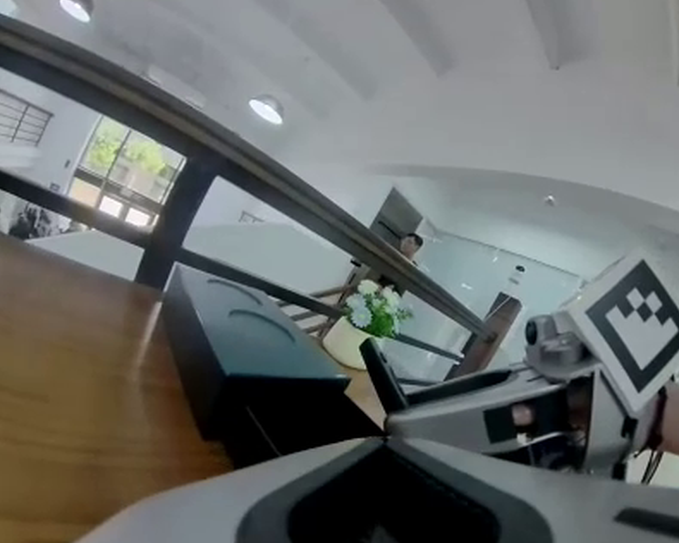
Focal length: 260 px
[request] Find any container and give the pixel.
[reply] (243, 347)
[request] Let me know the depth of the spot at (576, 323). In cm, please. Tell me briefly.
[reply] The spot at (576, 323) is at a depth of 9.1 centimetres.
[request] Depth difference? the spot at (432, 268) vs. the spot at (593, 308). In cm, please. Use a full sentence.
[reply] The depth offset of the spot at (432, 268) relative to the spot at (593, 308) is 389.8 centimetres.
